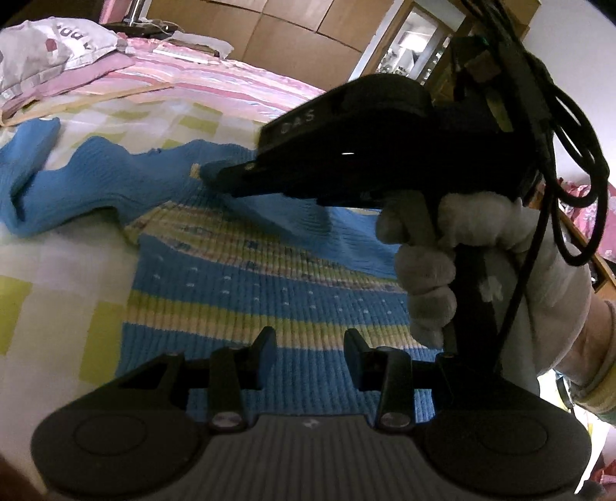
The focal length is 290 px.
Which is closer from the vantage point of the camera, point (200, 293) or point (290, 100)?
point (200, 293)

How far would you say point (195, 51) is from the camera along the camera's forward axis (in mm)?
853

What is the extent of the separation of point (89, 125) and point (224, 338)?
13.47 inches

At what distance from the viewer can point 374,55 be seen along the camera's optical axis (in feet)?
6.680

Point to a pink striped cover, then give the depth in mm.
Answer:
(216, 84), 587 mm

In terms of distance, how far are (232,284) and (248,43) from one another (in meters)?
2.213

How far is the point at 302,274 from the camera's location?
0.781 ft

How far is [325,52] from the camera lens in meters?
1.755

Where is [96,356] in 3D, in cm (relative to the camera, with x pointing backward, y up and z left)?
(-12.7, -5.1, 12.5)

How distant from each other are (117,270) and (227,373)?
141mm

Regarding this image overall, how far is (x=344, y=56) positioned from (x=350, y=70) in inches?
5.41

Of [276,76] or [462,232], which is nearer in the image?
[462,232]

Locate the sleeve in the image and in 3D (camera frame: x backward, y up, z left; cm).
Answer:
(300,223), at (-25.7, 4.0, 0.8)

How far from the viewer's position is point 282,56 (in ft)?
5.664

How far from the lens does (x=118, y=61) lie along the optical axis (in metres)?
0.457

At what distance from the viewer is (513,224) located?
0.100m

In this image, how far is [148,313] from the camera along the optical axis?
0.157 meters

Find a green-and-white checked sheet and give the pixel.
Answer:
[46, 292]

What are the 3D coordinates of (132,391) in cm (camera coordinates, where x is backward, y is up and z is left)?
(-6.3, -3.4, 4.9)

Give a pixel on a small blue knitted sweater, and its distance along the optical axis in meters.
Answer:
[246,278], 0.208 meters

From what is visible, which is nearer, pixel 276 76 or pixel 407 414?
pixel 407 414
